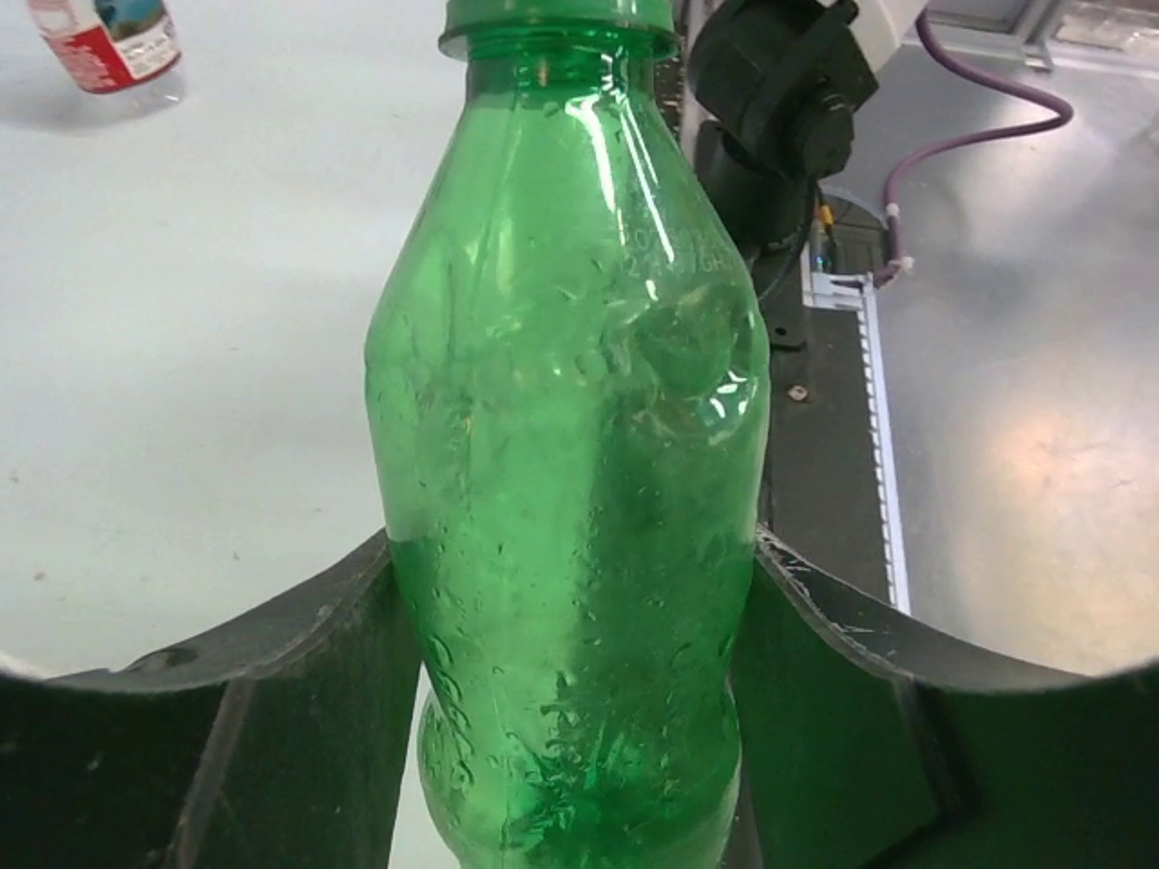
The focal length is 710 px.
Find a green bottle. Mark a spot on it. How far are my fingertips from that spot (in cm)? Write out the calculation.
Where the fingertips would meet: pixel (576, 524), depth ≈ 14.9 cm
Green bottle: pixel (571, 453), depth ≈ 9.4 cm
Forward = object depth - fingertip depth = 9.4 - 14.9 = -5.5 cm
Right of the fingertips ≈ 0.0 cm
Down from the fingertips ≈ -1.6 cm
Distance = sqrt(forward^2 + right^2 + down^2) = sqrt((-5.5)^2 + 0.0^2 + (-1.6)^2) = 5.7 cm
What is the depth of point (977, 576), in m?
0.359
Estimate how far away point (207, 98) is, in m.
0.502
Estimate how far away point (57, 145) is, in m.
0.465
